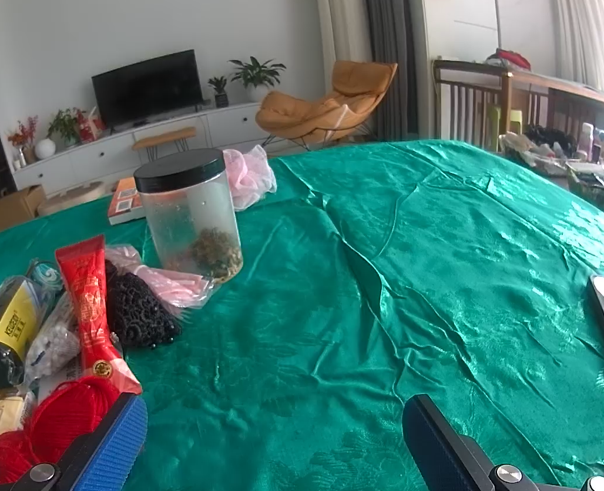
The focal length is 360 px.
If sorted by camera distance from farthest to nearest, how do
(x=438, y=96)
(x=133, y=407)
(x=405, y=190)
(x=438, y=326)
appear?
1. (x=438, y=96)
2. (x=405, y=190)
3. (x=438, y=326)
4. (x=133, y=407)

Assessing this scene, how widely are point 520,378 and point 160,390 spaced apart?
0.765ft

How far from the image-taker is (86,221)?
483mm

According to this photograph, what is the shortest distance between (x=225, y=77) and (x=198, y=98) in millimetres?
313

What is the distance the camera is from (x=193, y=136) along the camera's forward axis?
2.67 meters

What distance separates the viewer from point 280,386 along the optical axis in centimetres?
20.0

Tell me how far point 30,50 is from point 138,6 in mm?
1105

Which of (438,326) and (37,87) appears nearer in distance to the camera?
(438,326)

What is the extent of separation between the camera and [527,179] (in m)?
0.52

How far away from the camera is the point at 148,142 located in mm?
2562

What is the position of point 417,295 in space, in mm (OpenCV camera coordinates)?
(91, 37, 270)

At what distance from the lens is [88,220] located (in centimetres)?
48.2

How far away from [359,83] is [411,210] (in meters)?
2.26

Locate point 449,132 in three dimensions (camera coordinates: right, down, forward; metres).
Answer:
(1.076, -0.853, 2.404)

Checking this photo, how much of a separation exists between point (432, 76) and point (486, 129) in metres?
0.57

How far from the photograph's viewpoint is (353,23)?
2610mm

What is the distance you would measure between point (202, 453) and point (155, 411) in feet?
0.14

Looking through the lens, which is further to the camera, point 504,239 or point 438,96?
point 438,96

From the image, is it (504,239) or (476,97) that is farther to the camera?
(476,97)

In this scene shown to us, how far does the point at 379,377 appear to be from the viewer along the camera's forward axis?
0.20 meters

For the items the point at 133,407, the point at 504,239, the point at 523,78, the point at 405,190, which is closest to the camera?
the point at 133,407

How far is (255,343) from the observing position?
9.22 inches

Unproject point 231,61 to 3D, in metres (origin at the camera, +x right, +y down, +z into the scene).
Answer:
(-0.576, -1.666, 2.884)
